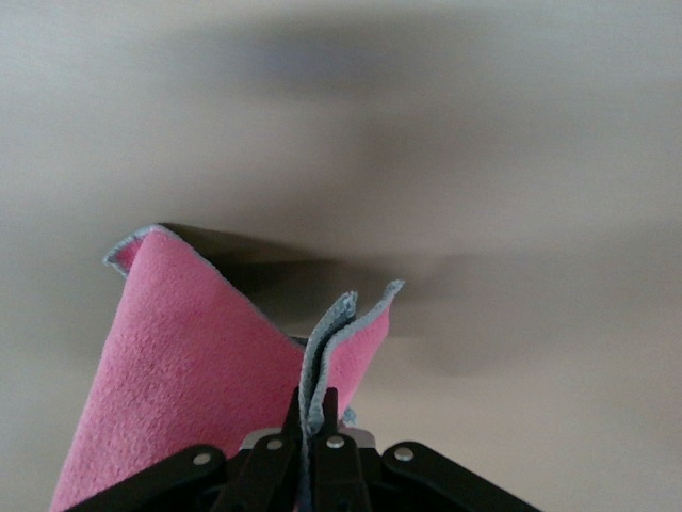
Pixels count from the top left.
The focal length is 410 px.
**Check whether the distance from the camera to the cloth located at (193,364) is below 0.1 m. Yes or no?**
No.

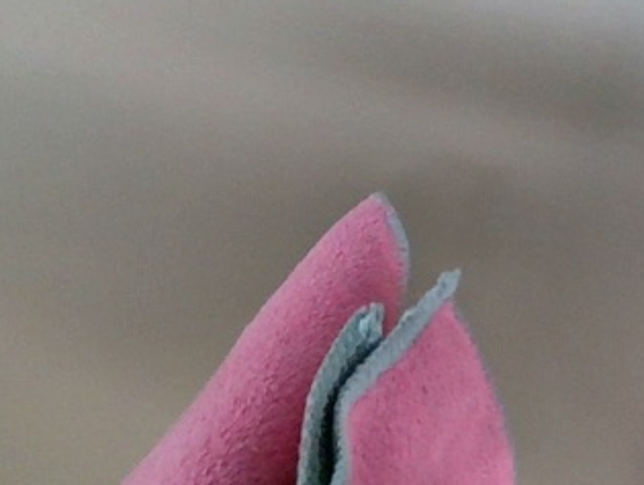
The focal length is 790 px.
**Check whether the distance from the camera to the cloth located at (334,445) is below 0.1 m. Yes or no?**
No.

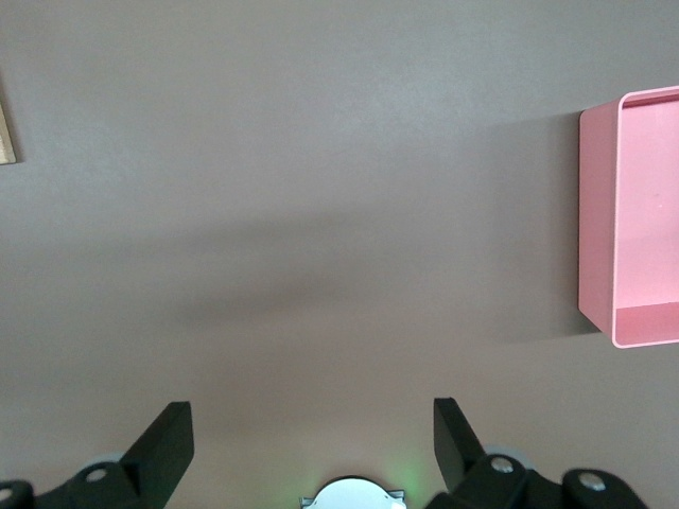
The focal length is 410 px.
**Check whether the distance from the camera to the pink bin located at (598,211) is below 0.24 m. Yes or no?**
No.

